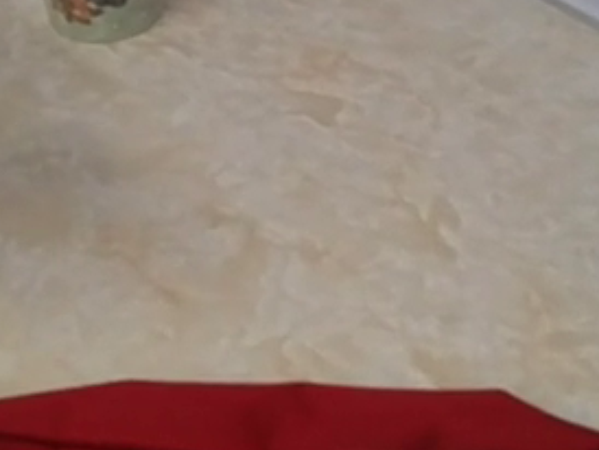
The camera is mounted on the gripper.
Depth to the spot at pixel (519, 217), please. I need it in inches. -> It's roughly 22.1 in from the lens.
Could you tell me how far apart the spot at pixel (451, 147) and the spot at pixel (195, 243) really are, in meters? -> 0.154 m or so.
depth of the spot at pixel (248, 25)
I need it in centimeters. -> It's roughly 70.2 cm from the lens.
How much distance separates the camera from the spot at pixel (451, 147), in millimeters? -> Depth: 604 mm.
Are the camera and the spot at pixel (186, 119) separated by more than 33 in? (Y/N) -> N
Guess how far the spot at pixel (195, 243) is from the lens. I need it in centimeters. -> The camera is 54.8 cm from the spot at pixel (195, 243).
